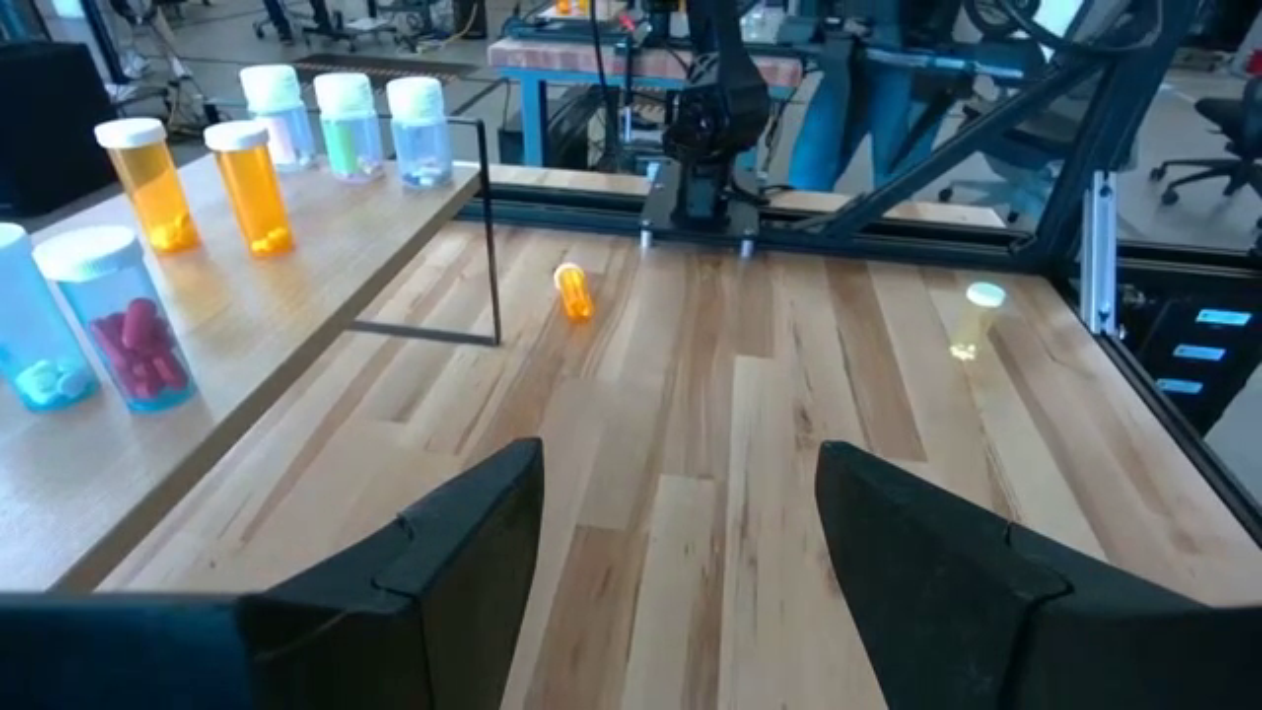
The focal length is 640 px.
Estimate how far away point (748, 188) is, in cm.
70.4
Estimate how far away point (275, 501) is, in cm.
38.7
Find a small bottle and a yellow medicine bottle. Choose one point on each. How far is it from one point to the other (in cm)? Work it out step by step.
Small bottle: at (129, 137), depth ≈ 29.9 cm
Yellow medicine bottle: at (239, 137), depth ≈ 30.1 cm
Difference in the image plane ≈ 5.1 cm
Depth difference = 30.1 − 29.9 = 0.2 cm
Distance = √(difference in the image plane² + depth difference²) = √(5.1² + 0.2²) = 5.1 cm
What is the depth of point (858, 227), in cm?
67.7
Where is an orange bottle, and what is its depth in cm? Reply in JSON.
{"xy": [566, 277], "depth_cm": 58.3}
